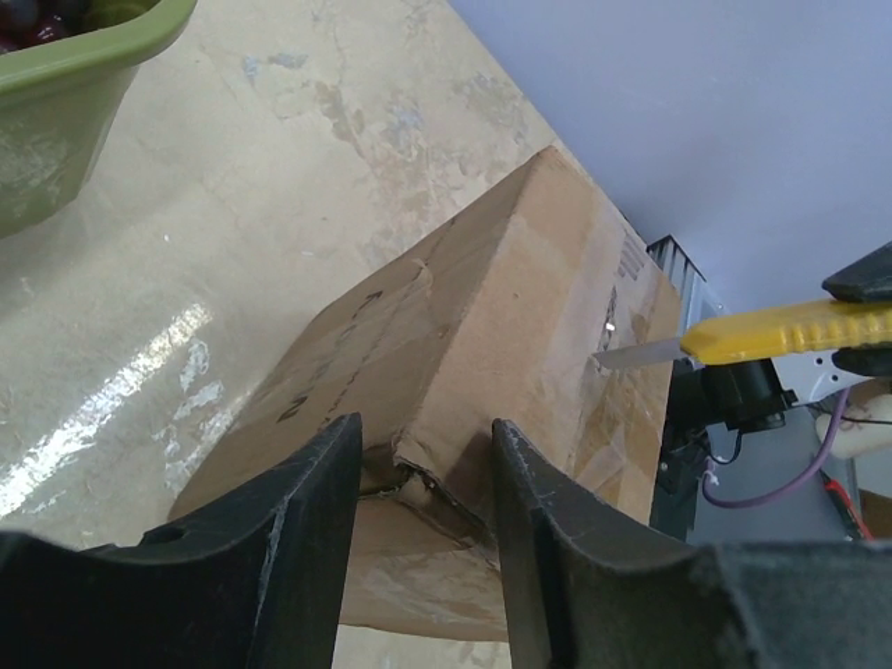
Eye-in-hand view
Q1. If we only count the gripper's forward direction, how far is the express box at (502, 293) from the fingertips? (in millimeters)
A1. ~46mm

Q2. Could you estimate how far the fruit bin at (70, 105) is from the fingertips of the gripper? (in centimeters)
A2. ~17.6cm

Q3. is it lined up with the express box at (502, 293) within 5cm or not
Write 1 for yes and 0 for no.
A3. 1

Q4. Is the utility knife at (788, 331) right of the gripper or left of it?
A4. right

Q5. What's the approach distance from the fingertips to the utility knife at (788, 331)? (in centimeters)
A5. ~1.5cm

